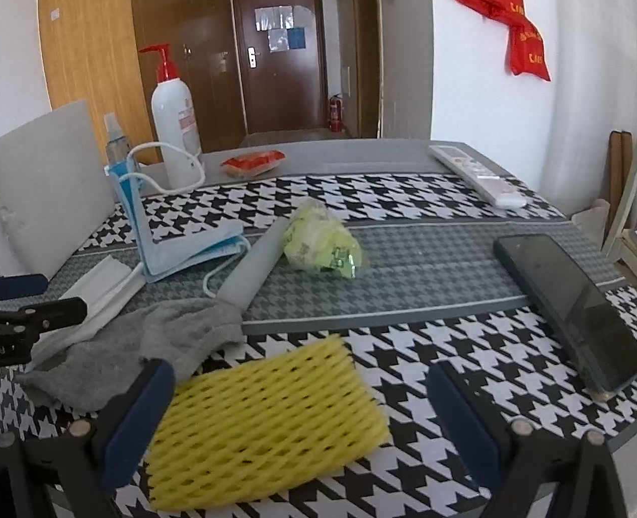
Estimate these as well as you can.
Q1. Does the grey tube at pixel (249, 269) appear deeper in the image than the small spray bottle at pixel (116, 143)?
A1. no

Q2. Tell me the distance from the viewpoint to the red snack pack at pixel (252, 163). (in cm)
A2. 36.7 cm

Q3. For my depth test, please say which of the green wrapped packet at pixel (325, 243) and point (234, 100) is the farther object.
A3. point (234, 100)

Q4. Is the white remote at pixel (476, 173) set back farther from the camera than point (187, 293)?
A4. yes

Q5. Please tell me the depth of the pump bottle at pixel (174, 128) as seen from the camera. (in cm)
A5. 31.6 cm

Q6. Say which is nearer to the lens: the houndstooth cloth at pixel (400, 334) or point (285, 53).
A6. the houndstooth cloth at pixel (400, 334)

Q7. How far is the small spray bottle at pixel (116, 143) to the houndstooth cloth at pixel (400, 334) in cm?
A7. 42.1 cm

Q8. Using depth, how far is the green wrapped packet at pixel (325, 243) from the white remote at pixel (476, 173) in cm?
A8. 25.0 cm

